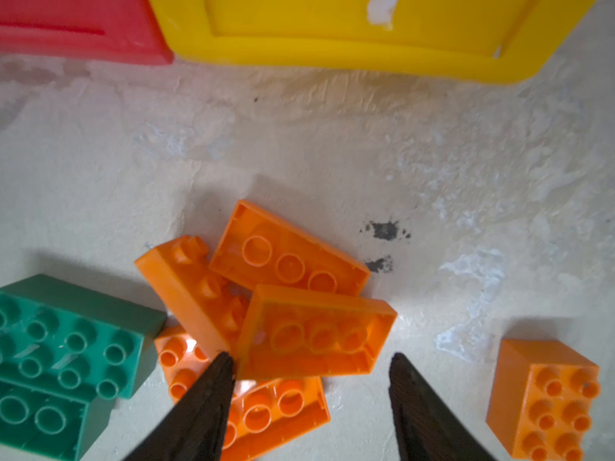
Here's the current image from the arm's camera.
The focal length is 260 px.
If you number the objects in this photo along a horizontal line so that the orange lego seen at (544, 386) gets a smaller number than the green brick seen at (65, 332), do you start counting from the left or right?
right
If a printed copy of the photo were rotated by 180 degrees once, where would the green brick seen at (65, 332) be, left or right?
right
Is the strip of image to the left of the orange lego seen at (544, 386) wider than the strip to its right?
yes
